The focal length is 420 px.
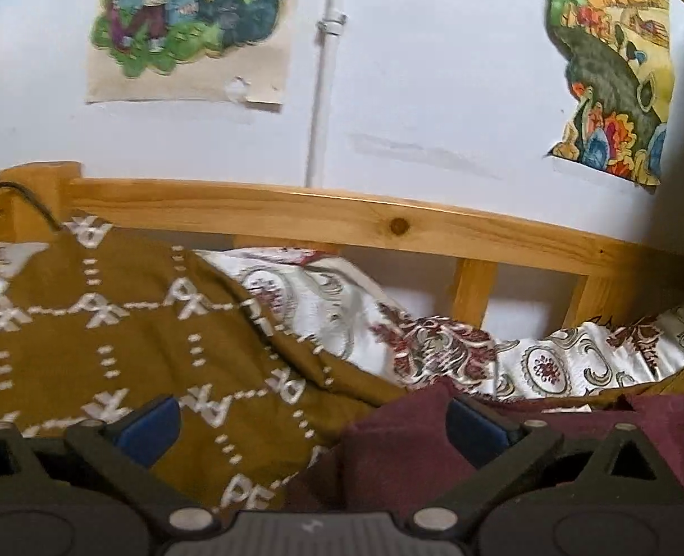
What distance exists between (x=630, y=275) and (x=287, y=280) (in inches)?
18.73

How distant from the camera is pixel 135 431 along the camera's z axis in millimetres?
96

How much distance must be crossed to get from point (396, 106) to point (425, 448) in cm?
37.7

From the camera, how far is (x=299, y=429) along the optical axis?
0.299 meters

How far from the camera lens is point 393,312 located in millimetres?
461

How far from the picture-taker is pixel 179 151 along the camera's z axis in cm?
46.3

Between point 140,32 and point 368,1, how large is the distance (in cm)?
27.7

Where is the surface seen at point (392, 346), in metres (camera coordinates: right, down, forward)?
(0.052, 0.070, 0.423)

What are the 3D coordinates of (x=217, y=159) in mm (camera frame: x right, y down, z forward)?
(-148, -144, 471)

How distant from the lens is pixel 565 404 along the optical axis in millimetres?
329

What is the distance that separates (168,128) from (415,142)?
300 mm

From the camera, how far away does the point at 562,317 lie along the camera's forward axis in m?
0.547

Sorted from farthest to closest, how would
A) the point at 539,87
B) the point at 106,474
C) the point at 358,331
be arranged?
the point at 539,87
the point at 358,331
the point at 106,474

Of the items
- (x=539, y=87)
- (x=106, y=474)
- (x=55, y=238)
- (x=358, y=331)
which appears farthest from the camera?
(x=539, y=87)

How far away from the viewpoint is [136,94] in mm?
430

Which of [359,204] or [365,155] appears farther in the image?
[365,155]

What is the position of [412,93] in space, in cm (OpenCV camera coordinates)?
(8.7, -22.3, 46.5)

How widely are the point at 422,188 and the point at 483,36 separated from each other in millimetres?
220

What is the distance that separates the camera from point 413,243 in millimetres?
456

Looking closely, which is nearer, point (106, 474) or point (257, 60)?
point (106, 474)

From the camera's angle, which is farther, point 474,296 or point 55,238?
point 474,296

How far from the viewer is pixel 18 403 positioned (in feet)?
0.563
